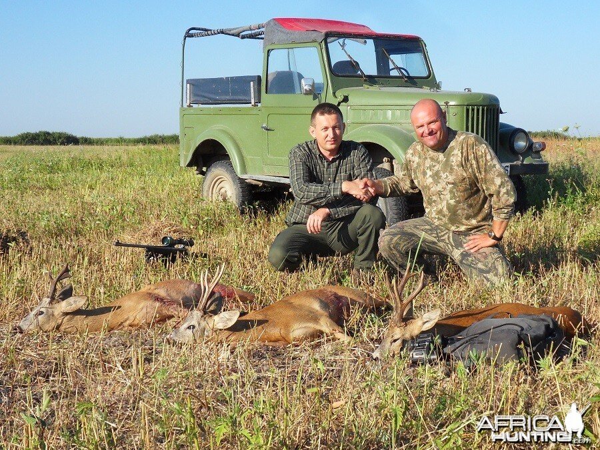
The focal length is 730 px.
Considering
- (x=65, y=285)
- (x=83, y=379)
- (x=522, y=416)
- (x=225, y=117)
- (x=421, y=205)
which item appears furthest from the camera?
(x=225, y=117)

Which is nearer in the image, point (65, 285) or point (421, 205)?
point (65, 285)

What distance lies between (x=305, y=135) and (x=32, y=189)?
591 centimetres

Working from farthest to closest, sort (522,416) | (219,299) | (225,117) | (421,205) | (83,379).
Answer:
(225,117) → (421,205) → (219,299) → (83,379) → (522,416)

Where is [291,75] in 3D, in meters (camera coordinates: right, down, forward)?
(-0.10, -1.75, 8.48)

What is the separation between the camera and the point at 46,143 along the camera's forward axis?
105ft

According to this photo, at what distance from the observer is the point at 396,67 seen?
865cm

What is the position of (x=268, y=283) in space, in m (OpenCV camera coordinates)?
(-0.24, 0.44, 5.53)

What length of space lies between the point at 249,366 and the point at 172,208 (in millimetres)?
5476

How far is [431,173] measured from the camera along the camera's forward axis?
5.50m

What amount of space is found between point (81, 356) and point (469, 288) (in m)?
2.70

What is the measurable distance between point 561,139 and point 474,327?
14.2 meters

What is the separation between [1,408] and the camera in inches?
129

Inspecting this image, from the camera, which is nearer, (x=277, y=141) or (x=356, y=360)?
(x=356, y=360)

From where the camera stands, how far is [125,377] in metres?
3.56

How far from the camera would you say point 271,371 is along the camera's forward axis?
3475 mm

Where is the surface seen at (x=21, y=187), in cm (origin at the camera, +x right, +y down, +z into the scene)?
(-473, -64, 1231)

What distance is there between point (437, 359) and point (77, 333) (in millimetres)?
2202

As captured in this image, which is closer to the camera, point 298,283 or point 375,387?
point 375,387

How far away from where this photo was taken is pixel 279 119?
854 cm

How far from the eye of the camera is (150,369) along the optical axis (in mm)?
3664

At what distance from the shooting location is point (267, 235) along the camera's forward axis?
750cm

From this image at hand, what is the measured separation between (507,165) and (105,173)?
8410 mm
